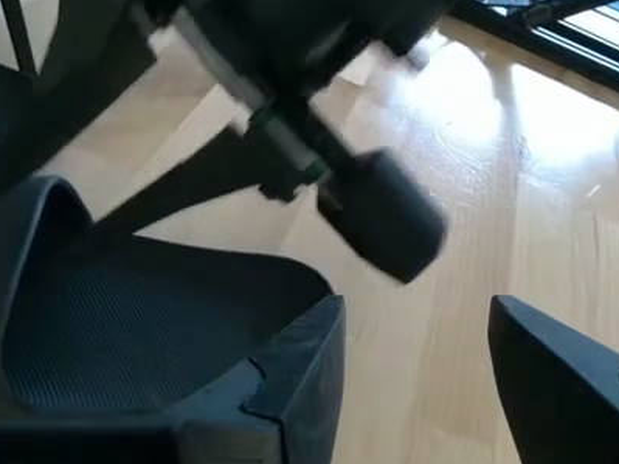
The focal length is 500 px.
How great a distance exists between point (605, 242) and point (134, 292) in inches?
12.98

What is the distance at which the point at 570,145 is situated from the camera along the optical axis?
0.432 m

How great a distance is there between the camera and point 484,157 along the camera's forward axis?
15.37 inches

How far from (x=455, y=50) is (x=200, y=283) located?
1.195 ft

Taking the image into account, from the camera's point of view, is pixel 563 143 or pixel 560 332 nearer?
pixel 560 332

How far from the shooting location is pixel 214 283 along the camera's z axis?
26.1cm

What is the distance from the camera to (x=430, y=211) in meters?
0.163

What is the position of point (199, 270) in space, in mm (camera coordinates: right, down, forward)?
(-55, 20, 263)

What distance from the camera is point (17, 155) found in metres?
0.171

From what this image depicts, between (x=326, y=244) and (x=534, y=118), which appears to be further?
(x=534, y=118)

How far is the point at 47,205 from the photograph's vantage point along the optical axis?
0.237 meters

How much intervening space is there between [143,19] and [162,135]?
0.575 feet

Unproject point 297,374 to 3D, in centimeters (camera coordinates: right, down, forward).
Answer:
(-0.1, 1.9, 6.9)

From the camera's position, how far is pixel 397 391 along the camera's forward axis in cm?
25.4

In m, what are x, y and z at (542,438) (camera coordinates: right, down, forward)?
(0.036, 0.032, 0.074)

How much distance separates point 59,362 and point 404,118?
28.9 centimetres

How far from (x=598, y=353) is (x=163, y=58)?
1.210 ft

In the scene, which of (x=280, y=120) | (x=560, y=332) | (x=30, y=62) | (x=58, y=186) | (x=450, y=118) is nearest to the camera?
(x=560, y=332)

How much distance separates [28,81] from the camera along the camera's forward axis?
0.294 metres

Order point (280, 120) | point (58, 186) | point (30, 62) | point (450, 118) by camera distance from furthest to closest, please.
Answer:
point (450, 118)
point (30, 62)
point (58, 186)
point (280, 120)

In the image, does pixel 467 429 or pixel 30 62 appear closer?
pixel 467 429

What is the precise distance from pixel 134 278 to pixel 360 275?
4.78 inches

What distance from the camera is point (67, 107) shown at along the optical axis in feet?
0.544
